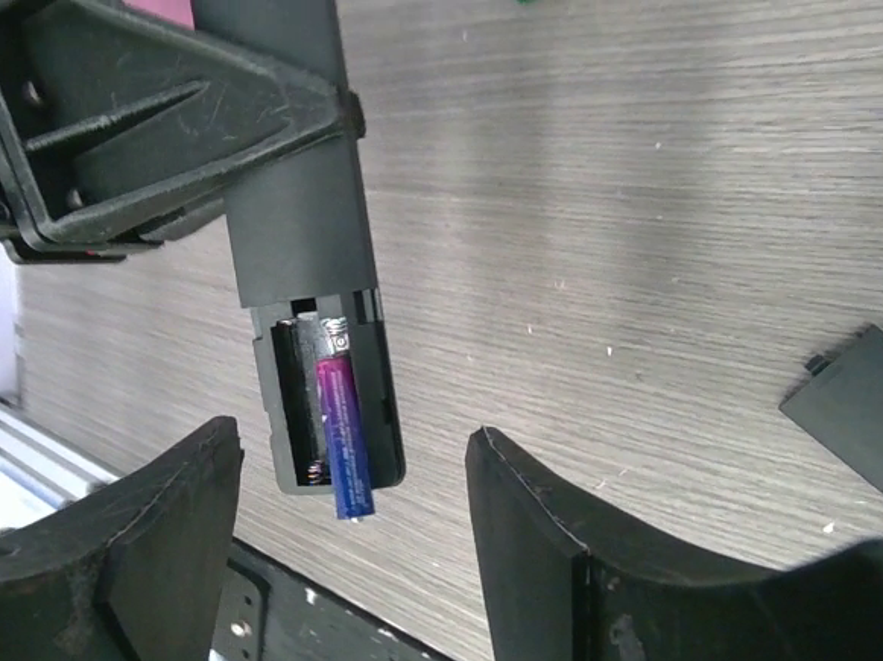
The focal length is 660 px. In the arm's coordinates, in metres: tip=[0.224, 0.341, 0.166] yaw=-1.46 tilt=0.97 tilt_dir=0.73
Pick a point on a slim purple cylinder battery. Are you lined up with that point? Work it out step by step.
Slim purple cylinder battery: pixel (341, 411)
Going straight down, the gripper lands at: (599, 369)
Error right in the picture ≈ -0.020 m
Error up in the picture ≈ 0.002 m
Picture right, in the arm's axes = (cos(yaw), sin(yaw)) = (cos(-1.46), sin(-1.46)) = (0.111, -0.994)
Picture up, in the arm's axes = (-sin(yaw), cos(yaw)) = (0.994, 0.111)
Move = error right × picture right + error up × picture up = -0.020 × (0.111, -0.994) + 0.002 × (0.994, 0.111) = (0.000, 0.020) m
Target = tip + move = (0.224, 0.341) + (0.000, 0.020) = (0.224, 0.361) m
Length of the move = √(0.000² + 0.020²) = 0.02000 m
Lined up (within 0.02 m)? 0.02000 ≥ 0.02, so no
